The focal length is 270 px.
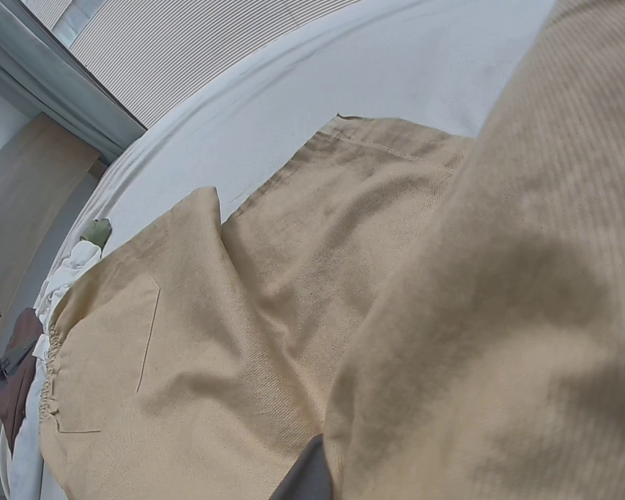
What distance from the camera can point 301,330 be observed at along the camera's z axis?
123 mm

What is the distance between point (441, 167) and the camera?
127 millimetres

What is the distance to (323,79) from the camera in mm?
314

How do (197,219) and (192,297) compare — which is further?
(197,219)

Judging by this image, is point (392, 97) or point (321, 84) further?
point (321, 84)

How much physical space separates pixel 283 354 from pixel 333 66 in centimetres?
36.0

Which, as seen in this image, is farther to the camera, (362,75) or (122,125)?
(122,125)

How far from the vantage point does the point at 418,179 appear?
0.128 m

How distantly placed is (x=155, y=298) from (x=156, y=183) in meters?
0.328

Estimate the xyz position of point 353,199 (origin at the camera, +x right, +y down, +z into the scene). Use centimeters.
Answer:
(2.0, -2.7, 13.9)

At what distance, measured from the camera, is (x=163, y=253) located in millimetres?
202

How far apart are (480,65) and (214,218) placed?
243mm

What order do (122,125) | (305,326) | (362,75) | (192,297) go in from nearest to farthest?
(305,326), (192,297), (362,75), (122,125)

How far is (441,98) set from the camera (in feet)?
0.577

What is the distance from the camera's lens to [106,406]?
145 millimetres

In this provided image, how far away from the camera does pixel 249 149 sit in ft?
0.948

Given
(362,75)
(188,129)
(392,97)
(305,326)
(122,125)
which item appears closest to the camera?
(305,326)

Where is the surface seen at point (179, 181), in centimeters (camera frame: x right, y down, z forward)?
(-18.5, -9.9, 36.3)

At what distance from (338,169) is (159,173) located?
41.0 centimetres

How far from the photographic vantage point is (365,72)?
26.8 cm

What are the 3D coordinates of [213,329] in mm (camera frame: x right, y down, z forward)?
(-46, 35, 118)

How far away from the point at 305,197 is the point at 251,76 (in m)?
0.501

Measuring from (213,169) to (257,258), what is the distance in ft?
0.644
